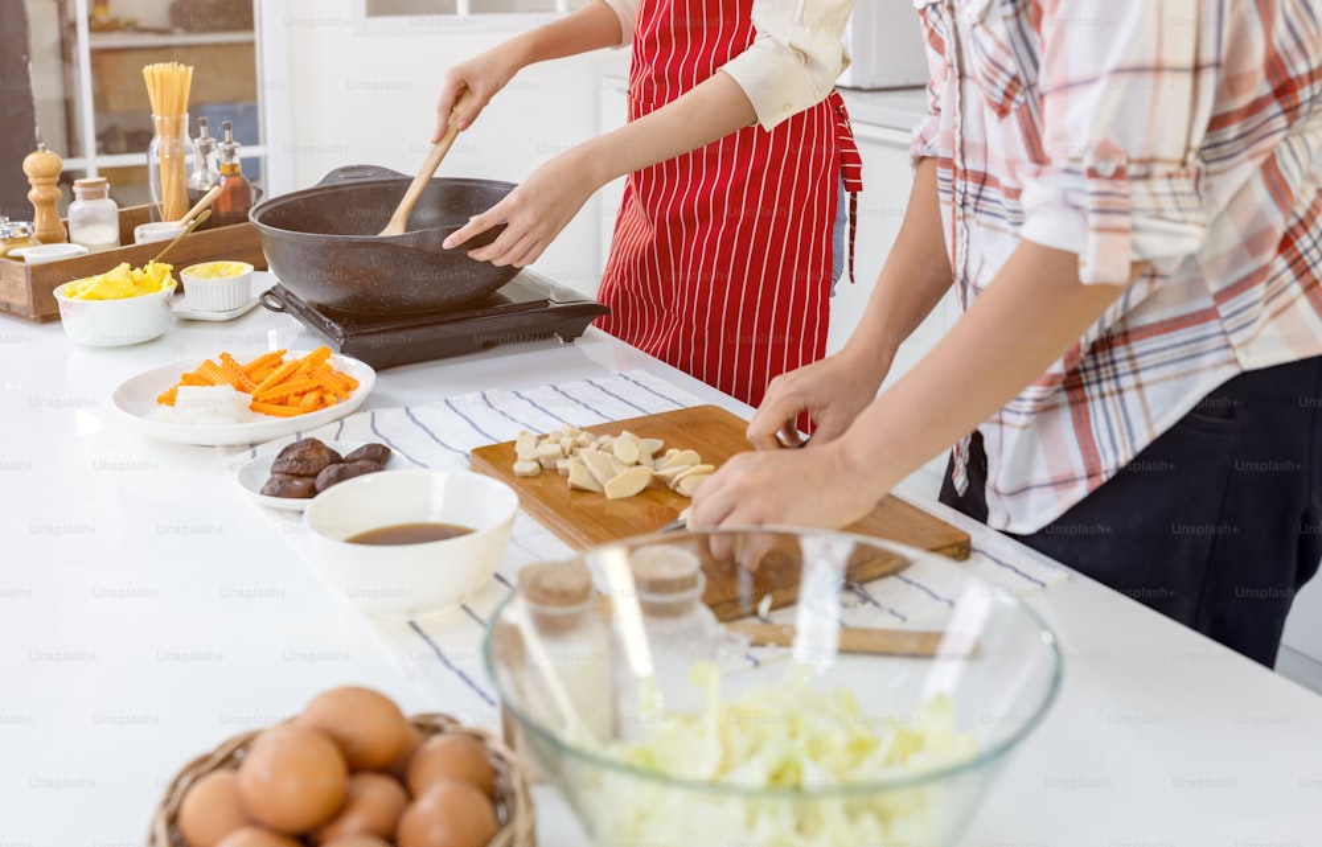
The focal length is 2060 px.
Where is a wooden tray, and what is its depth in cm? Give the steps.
Position in the image: (668, 505)
Endpoints: (473, 465), (965, 556)
Apparent size = √((965 - 473)² + (556 - 465)²) = 500 px
Actual size ≈ 38.3 cm
Depth = focal length × actual size / apparent size = 2060 × 38.3 / 500 = 157.8 cm
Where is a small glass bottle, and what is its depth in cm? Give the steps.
Position in the image: (569, 649)
Endpoints: (550, 563), (591, 740)
Apparent size = √((591 - 550)² + (740 - 563)²) = 182 px
Actual size ≈ 10.6 cm
Depth = focal length × actual size / apparent size = 2060 × 10.6 / 182 = 120.0 cm
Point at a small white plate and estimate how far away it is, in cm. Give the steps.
Position in the image: (241, 432)
Endpoints: (122, 411), (365, 398)
Apparent size = √((365 - 122)² + (411 - 398)²) = 243 px
Actual size ≈ 21.0 cm
Depth = focal length × actual size / apparent size = 2060 × 21.0 / 243 = 178.0 cm
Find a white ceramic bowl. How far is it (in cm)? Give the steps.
Position in the image: (409, 563)
Endpoints: (306, 550), (512, 526)
Apparent size = √((512 - 306)² + (550 - 526)²) = 207 px
Actual size ≈ 14.5 cm
Depth = focal length × actual size / apparent size = 2060 × 14.5 / 207 = 144.3 cm
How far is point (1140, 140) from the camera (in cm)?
130.8
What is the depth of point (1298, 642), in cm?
262.8
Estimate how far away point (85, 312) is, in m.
2.05
